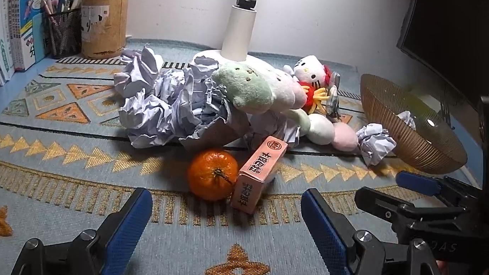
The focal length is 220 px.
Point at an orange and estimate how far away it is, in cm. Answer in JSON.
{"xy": [212, 172], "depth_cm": 15.5}
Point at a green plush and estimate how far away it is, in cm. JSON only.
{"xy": [247, 88], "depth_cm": 16.0}
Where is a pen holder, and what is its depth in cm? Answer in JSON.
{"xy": [103, 22], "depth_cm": 30.9}
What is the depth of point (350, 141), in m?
0.243
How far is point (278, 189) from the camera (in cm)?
19.6
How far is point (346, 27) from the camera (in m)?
0.434
